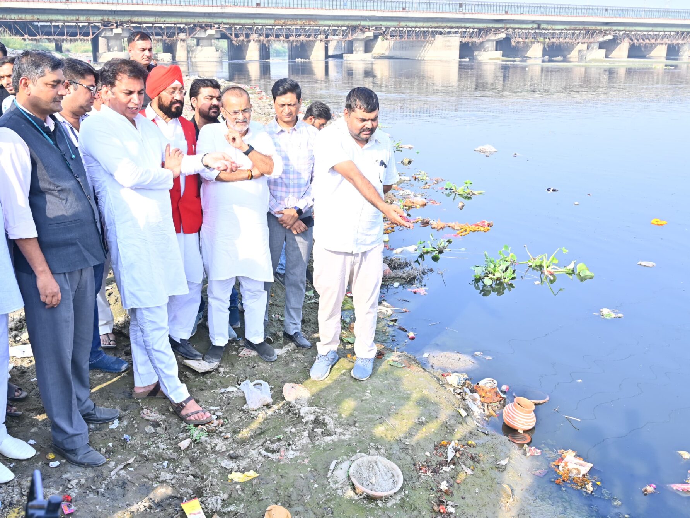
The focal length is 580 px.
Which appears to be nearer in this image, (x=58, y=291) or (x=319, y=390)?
(x=58, y=291)

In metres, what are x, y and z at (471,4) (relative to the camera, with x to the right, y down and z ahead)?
(13.71, -27.64, 62.29)

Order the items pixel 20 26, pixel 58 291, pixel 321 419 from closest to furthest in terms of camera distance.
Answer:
pixel 58 291
pixel 321 419
pixel 20 26

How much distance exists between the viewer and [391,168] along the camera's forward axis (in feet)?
13.8

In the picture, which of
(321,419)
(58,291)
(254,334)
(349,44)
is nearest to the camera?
(58,291)

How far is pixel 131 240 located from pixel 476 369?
297 cm

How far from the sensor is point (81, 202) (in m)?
3.04

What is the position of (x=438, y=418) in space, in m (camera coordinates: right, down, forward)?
(0.62, 1.06, 3.89)

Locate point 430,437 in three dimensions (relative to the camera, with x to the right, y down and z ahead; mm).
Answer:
(536, 1123, 3688)

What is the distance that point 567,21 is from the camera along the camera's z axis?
61817 mm

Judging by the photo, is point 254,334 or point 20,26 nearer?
point 254,334

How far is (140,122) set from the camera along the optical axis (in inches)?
140

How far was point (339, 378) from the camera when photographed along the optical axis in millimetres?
4235

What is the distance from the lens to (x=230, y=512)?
2.99m

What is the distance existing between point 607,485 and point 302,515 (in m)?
1.95

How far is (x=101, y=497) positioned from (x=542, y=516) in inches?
93.3

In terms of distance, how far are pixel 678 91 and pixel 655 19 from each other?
46.0 meters

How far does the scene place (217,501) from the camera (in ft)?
9.98

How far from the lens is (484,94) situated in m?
26.4

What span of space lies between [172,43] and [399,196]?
44378 millimetres

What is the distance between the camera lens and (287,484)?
319 cm

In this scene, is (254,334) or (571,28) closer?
(254,334)

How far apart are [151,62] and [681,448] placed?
556cm
